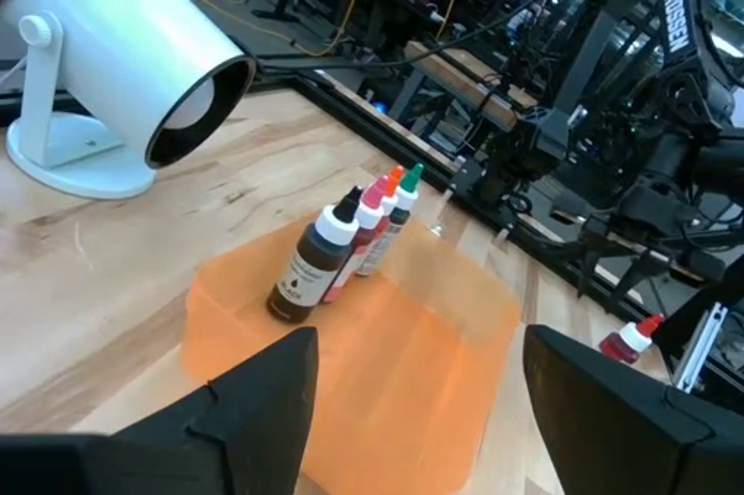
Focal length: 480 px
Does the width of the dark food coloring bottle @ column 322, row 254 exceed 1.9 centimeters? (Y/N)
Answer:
Y
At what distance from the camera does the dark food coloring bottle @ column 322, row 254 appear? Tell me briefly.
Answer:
Somewhere near 33.3 centimeters.
